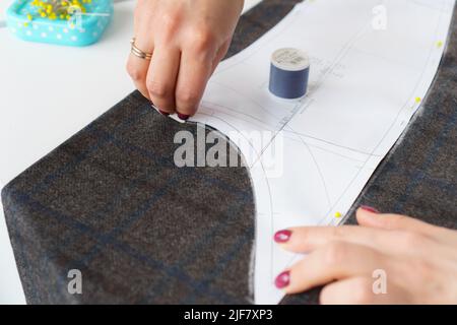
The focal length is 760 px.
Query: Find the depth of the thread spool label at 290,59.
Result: 0.464 m
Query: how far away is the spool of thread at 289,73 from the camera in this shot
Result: 0.458 m
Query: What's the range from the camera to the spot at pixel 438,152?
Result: 0.433 m
